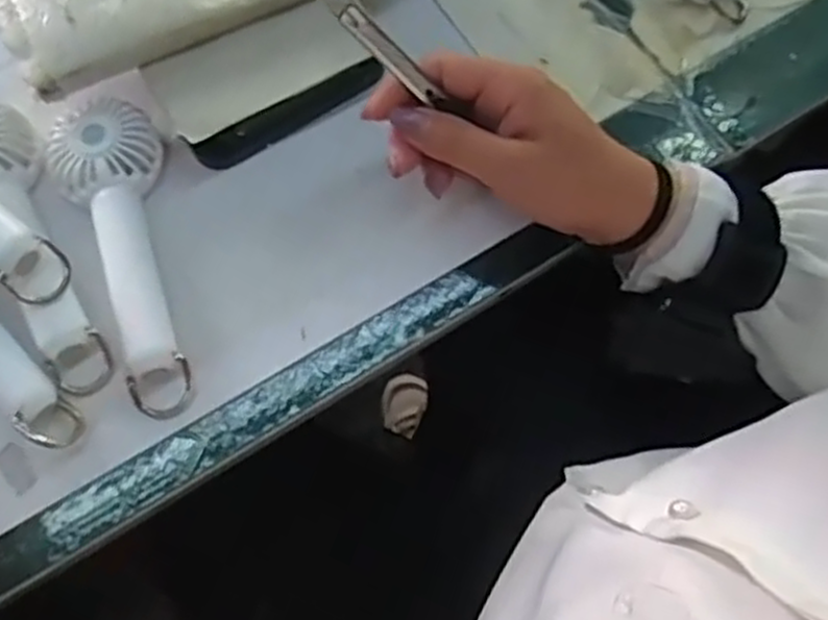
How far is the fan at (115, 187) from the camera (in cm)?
39.8
